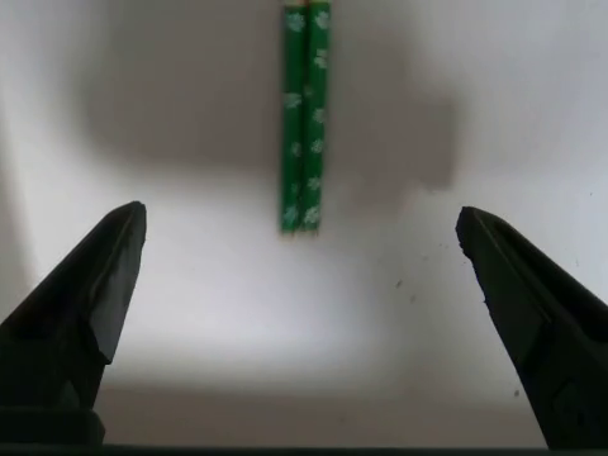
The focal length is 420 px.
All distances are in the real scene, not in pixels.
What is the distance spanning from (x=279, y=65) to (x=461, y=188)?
7.8 centimetres

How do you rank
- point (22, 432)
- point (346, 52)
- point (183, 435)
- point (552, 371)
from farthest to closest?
point (183, 435), point (346, 52), point (552, 371), point (22, 432)

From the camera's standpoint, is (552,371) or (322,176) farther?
(322,176)

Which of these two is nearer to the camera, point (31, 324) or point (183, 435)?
point (31, 324)

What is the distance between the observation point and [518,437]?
0.653 feet

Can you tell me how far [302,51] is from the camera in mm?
134

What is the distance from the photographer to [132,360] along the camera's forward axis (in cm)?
17.4

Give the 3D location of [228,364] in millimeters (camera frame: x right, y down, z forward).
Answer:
(-33, 59, 178)

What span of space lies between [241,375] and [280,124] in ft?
0.356

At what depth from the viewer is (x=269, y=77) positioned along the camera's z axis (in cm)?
13.8

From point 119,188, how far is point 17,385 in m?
0.097

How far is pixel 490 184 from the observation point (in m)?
0.154

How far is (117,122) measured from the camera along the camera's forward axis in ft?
0.461

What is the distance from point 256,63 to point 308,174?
0.134 feet

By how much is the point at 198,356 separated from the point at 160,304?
0.096 ft

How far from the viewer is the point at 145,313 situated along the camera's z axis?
0.547ft

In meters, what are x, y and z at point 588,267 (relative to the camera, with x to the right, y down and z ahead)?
(0.110, 0.016, 0.168)

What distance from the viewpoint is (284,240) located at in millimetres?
159

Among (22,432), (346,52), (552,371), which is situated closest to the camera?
(22,432)

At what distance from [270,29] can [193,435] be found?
0.179 metres

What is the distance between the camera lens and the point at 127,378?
17.7 centimetres

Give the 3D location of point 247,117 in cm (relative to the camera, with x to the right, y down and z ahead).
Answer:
(-2.0, -3.9, 14.3)

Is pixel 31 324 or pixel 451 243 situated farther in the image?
pixel 451 243
